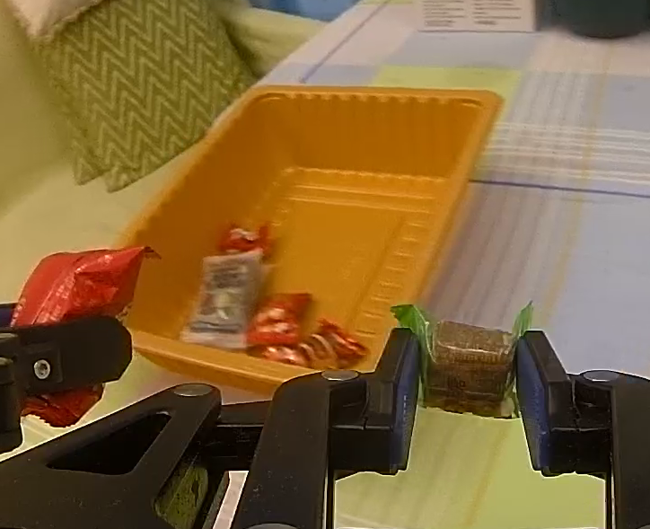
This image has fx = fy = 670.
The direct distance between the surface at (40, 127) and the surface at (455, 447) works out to 124 centimeters.
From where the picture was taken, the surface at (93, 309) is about 20 centimeters away.
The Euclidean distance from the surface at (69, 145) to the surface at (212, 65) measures 35 centimeters.
